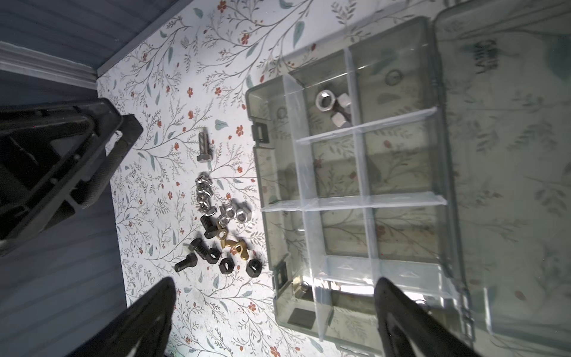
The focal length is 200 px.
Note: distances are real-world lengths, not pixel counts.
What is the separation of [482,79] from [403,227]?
0.502ft

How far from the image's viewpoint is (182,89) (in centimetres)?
39.8

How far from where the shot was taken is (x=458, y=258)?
0.573 feet

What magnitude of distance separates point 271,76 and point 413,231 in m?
0.263

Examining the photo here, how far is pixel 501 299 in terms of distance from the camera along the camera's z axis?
192mm

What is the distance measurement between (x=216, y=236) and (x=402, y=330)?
34.4 centimetres

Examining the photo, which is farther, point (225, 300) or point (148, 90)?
point (148, 90)

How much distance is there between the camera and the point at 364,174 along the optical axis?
225 mm

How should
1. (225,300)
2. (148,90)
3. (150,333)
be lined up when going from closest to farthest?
(150,333), (225,300), (148,90)

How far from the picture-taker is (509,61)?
0.177 meters

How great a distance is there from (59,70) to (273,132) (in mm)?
680

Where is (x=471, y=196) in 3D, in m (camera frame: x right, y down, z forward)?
(0.193, 0.021, 0.197)

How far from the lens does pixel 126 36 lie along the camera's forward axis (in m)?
0.497

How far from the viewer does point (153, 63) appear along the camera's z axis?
1.431 ft

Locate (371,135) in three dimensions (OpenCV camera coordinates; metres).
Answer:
(0.113, -0.043, 0.237)

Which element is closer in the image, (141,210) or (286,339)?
(286,339)

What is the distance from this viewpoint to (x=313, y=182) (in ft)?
0.861

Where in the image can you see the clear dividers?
[364, 198]
